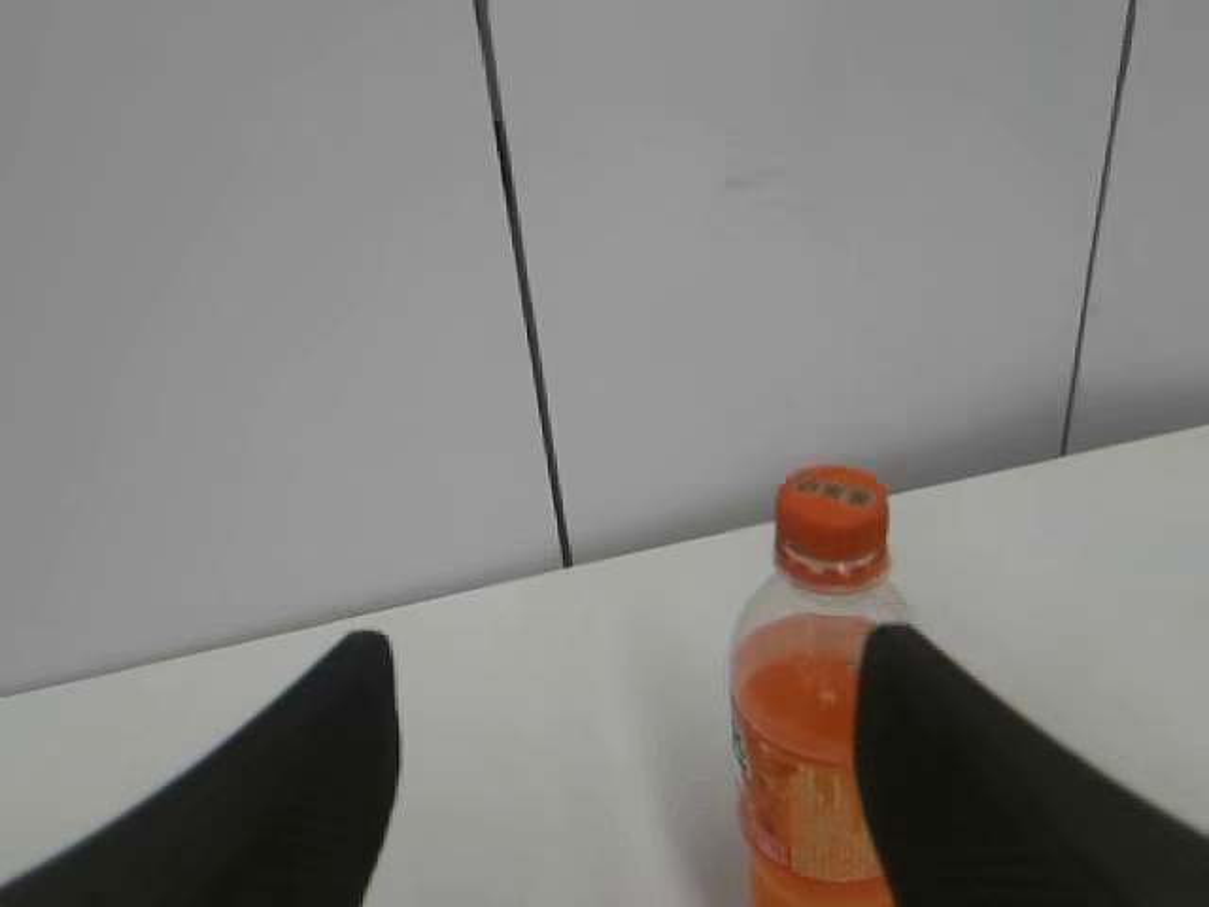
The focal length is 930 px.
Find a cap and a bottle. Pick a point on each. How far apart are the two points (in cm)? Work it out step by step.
Cap: at (834, 509), depth ≈ 24.4 cm
Bottle: at (803, 628), depth ≈ 25.7 cm
Offset in the image plane ≈ 3.4 cm
Depth offset = 25.7 - 24.4 = 1.3 cm
Distance = √(offset in the image plane² + depth offset²) = √(3.4² + 1.3²) = 3.6 cm
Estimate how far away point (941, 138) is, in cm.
52.4
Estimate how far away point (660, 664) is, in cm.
49.3
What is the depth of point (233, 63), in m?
0.422
